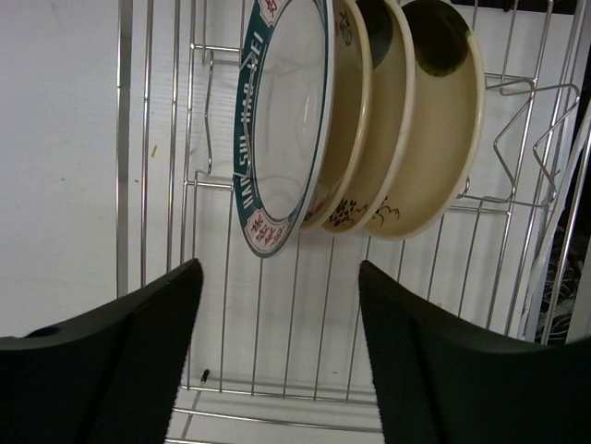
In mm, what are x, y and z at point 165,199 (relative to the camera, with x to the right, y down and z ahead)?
(-120, -26, 334)

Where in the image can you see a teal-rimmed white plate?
(282, 139)

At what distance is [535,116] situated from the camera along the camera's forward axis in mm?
316

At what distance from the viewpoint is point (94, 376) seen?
0.069 metres

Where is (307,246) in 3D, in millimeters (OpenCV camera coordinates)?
(10, 18, 339)

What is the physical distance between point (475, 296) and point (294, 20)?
0.289m

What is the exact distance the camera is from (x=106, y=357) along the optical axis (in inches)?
2.89

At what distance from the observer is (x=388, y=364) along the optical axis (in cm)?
10.0

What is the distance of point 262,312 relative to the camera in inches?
13.85

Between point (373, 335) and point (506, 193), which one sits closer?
point (373, 335)

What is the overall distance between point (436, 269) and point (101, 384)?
321 millimetres

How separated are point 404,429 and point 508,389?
0.046 metres

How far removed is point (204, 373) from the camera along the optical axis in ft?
1.186

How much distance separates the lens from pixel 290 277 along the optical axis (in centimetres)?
34.5

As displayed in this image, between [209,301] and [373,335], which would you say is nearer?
[373,335]

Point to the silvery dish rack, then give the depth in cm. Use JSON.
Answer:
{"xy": [123, 185], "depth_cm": 33.2}

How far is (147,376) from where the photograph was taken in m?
0.093
